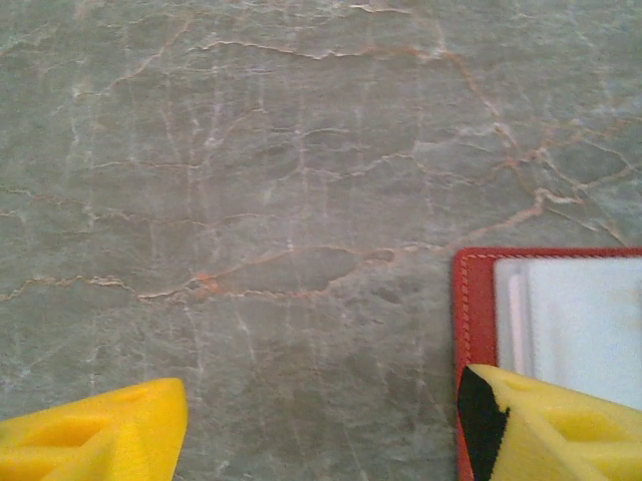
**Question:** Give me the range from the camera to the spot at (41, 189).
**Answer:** 0.167 m

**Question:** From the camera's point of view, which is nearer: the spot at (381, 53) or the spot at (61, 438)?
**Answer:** the spot at (61, 438)

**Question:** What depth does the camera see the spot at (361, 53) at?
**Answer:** 0.154 m

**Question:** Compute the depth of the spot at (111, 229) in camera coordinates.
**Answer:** 0.158 m

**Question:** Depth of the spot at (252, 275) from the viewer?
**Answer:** 0.146 m

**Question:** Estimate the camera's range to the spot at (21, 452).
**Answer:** 0.060 m

